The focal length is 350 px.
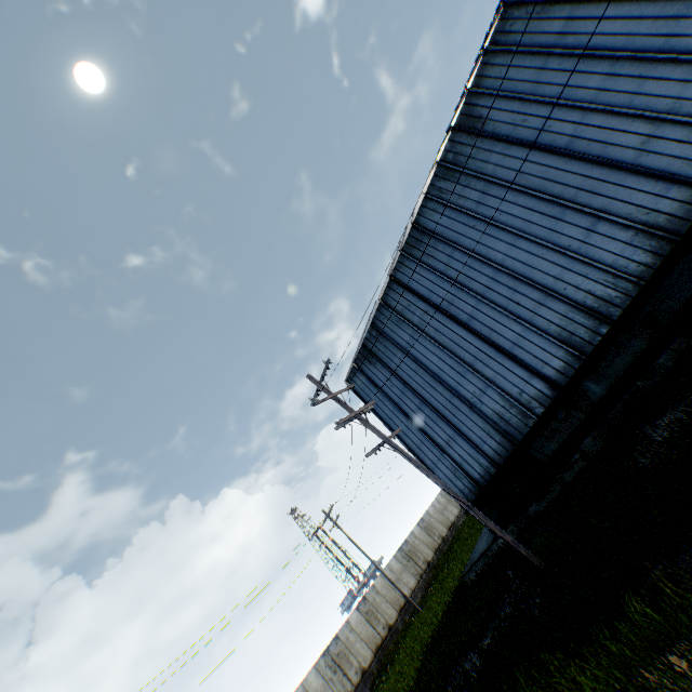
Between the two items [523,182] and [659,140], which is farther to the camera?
[523,182]

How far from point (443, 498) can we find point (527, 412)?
3049cm

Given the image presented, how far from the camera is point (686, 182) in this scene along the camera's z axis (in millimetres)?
10023

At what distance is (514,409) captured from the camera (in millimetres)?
14180

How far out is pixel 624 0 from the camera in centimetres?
1084

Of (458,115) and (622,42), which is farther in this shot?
(458,115)

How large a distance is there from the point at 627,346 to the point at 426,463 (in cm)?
1003

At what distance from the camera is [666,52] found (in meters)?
10.2

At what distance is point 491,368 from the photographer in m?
14.8

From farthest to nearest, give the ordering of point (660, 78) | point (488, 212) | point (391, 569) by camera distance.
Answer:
1. point (391, 569)
2. point (488, 212)
3. point (660, 78)

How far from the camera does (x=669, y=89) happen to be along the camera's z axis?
10.2 metres

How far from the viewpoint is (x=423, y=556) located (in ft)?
108

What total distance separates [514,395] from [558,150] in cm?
917

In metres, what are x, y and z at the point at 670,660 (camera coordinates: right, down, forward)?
(4.32, 4.18, 4.61)

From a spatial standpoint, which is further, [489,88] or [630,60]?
[489,88]

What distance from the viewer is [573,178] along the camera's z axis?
12.1 m

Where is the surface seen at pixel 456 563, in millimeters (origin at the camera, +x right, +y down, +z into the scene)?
(7127, 14011, 22250)

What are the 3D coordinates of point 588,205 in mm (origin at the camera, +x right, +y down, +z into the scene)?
(8331, -4806, 11875)

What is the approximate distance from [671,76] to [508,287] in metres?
7.38

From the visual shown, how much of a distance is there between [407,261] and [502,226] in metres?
4.94

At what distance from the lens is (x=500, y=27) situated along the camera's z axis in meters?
13.6

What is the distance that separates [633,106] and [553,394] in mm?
9666

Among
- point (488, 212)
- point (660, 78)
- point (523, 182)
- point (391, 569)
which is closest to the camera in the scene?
point (660, 78)
